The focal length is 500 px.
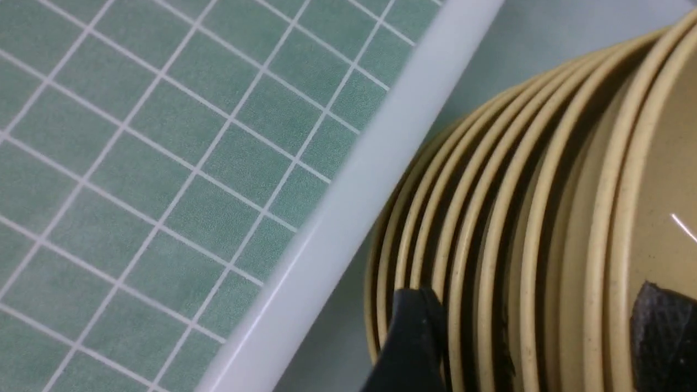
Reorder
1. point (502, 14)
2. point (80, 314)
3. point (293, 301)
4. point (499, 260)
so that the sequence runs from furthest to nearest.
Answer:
point (502, 14)
point (80, 314)
point (293, 301)
point (499, 260)

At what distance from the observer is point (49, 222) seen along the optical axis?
0.926 feet

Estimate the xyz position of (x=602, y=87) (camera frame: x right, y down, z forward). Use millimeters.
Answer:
(74, -32, 145)

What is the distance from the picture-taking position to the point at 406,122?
19.4 cm

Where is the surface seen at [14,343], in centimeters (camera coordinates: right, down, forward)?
(-18.2, 8.0, 27.1)

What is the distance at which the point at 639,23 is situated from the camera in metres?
0.430

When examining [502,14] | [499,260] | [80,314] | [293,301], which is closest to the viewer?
[499,260]

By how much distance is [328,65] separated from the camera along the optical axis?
0.339 metres

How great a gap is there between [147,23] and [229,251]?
0.489 feet

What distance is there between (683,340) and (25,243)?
0.304m

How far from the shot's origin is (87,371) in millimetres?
279

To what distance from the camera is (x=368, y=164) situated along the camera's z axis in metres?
0.190

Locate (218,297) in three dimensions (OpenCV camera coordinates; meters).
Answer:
(-0.079, 0.062, 0.302)

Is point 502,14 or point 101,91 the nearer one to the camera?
point 101,91

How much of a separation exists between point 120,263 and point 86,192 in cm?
4.6

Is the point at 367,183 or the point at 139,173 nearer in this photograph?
the point at 367,183

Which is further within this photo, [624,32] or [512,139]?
[624,32]

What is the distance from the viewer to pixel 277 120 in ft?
1.066

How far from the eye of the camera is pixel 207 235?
0.305 metres

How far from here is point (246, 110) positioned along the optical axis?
1.049 feet

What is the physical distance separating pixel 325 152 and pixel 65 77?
159mm

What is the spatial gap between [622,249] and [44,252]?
286mm

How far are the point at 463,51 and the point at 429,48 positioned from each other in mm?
15
